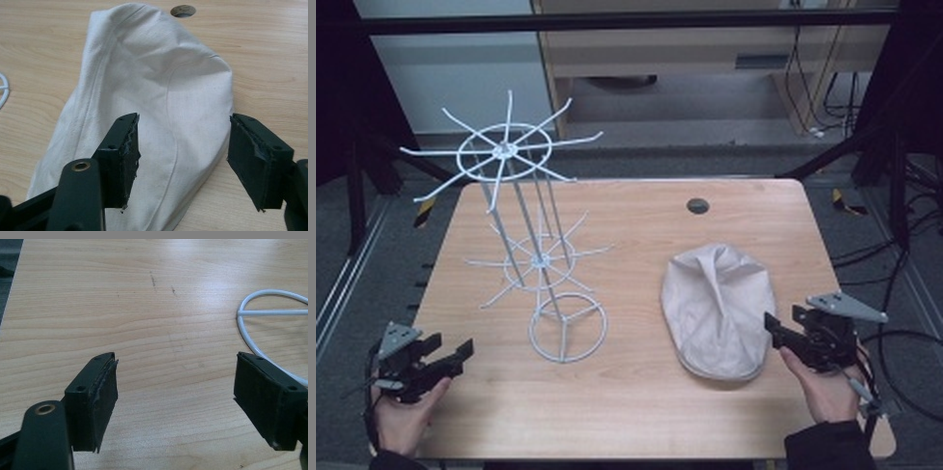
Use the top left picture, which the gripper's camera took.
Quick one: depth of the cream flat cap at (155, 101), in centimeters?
Somewhere near 23.3 centimeters.
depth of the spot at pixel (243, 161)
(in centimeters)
8.5 centimeters.
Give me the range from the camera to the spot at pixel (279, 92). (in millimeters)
About 254 millimeters.
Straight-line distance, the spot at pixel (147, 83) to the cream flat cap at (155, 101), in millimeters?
Just about 22 millimeters.
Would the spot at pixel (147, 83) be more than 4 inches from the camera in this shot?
yes
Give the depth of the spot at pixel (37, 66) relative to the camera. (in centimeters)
I'd estimate 35.0 centimeters.
